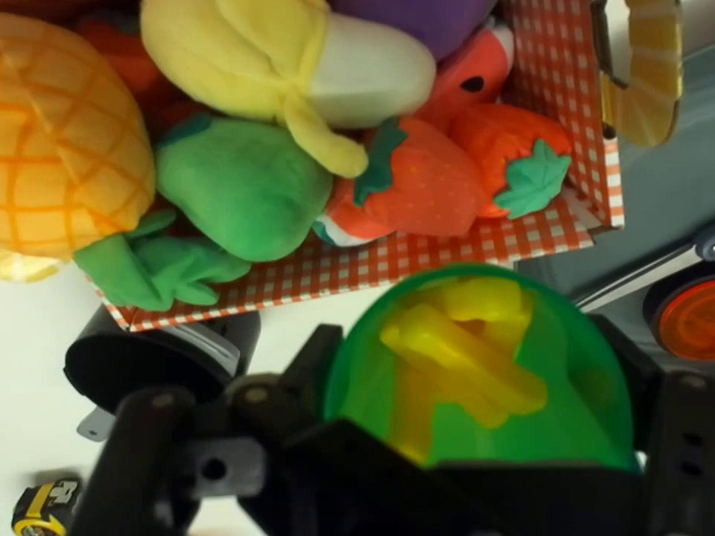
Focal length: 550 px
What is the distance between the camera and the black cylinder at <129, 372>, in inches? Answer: About 14.3 inches
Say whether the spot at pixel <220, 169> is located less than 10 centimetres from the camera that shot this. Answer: No
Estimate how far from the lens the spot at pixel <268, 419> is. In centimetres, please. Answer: About 10.6 centimetres
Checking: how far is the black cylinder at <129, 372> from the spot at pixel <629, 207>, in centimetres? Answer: About 33.9 centimetres
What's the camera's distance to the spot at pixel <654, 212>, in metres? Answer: About 0.341 metres
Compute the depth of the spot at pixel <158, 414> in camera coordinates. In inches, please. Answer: About 4.1 inches
